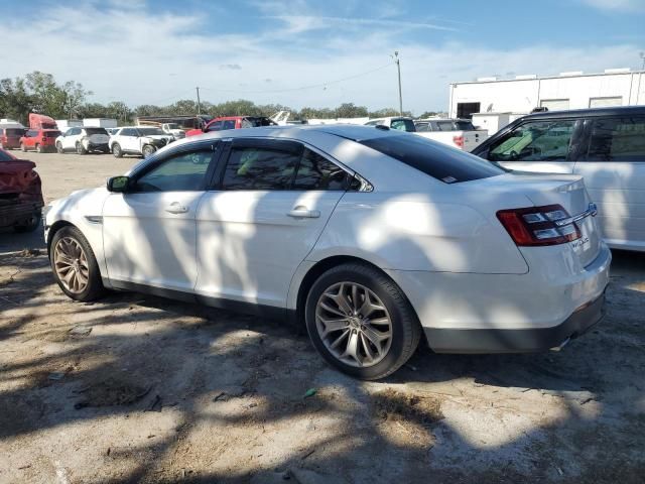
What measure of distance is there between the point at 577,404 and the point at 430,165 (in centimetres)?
163

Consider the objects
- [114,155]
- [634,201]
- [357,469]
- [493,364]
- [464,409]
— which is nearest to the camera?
[357,469]

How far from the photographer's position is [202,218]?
12.6 ft

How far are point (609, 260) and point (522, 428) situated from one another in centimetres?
126

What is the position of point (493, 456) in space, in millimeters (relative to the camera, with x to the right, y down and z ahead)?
(835, 1047, 2592)

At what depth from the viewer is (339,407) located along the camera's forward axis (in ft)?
10.0

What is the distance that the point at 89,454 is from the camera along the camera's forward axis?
2.70 meters

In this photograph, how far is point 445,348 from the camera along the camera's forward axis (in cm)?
300

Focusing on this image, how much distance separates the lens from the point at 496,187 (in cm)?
304

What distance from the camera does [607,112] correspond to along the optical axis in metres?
5.43

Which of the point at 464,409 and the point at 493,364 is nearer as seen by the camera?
the point at 464,409

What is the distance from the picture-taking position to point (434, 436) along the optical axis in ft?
9.09

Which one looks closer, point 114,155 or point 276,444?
point 276,444

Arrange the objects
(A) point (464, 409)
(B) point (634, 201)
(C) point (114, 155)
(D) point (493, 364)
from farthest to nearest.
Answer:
1. (C) point (114, 155)
2. (B) point (634, 201)
3. (D) point (493, 364)
4. (A) point (464, 409)

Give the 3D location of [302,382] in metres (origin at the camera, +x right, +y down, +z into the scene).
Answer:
(-0.12, 0.89, 3.36)

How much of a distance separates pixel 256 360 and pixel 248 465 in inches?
44.4

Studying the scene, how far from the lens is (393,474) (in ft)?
8.14

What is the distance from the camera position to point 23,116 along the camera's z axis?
67812 millimetres

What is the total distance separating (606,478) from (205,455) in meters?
1.90

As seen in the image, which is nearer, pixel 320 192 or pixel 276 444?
pixel 276 444

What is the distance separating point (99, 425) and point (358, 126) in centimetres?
262

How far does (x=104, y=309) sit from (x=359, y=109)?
7815 centimetres

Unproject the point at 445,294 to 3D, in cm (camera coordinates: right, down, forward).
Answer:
(68, 29, 291)
